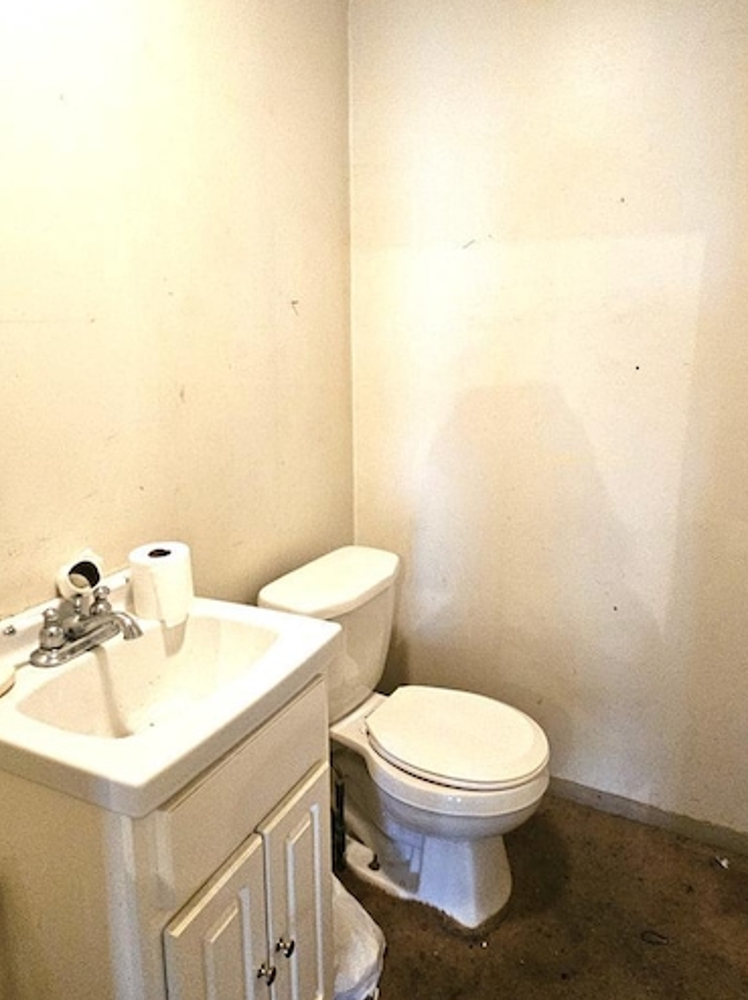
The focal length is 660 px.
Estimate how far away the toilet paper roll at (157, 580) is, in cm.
112.6
